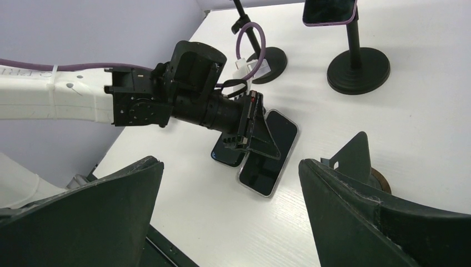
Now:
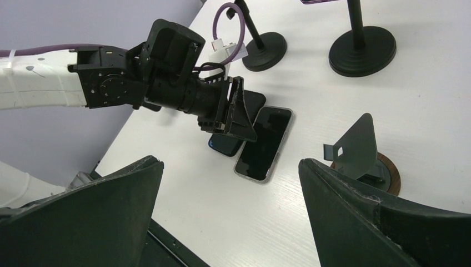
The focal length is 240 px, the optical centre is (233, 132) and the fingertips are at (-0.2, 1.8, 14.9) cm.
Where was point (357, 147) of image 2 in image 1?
[352, 162]
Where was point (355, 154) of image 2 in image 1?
[350, 168]
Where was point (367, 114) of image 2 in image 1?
[363, 132]
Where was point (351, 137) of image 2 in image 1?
[347, 153]
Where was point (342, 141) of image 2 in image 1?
[339, 155]
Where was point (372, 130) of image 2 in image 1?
[367, 148]
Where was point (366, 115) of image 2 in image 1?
[362, 133]
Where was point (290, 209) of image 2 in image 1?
[286, 219]
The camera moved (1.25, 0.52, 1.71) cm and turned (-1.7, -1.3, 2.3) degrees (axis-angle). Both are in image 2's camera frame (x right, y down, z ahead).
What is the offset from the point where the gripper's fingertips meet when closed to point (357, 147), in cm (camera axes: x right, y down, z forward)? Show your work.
Match in image 1: (352, 162)
Lens distortion: small
With the camera's turn undone = (352, 162) rotated by (1.7, 1.3, -2.3) degrees = (359, 150)
Shift in y = 150 - 147 = 3 px, too small to triangulate
Depth by eye ≈ 27.2 cm
Right of the camera = (x - centre x) * depth / focal length = (357 - 233) * 27.2 / 240 = 14.1 cm
Down from the camera = (y - centre y) * depth / focal length = (147 - 132) * 27.2 / 240 = 1.7 cm
From the fingertips = (right, down, depth) - fingertips = (14.1, 1.7, 27.2) - (-0.2, 1.8, 14.9) = (14.3, -0.1, 12.3) cm
Would closing now pinch that exact spot? no
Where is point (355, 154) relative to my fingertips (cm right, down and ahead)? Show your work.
Match in image 1: (350, 168)
Lens distortion: small
With the camera's turn undone = (350, 168) rotated by (1.7, 1.3, -2.3) degrees = (358, 156)
Shift in x = 358 - 355 = 3 px, too small to triangulate
Depth by eye ≈ 27.5 cm
Right of the camera = (x - centre x) * depth / focal length = (355 - 233) * 27.5 / 240 = 14.0 cm
Down from the camera = (y - centre y) * depth / focal length = (154 - 132) * 27.5 / 240 = 2.5 cm
From the fingertips = (right, down, depth) - fingertips = (14.0, 2.5, 27.5) - (-0.2, 1.8, 14.9) = (14.2, 0.7, 12.6) cm
Would closing now pinch that exact spot? no
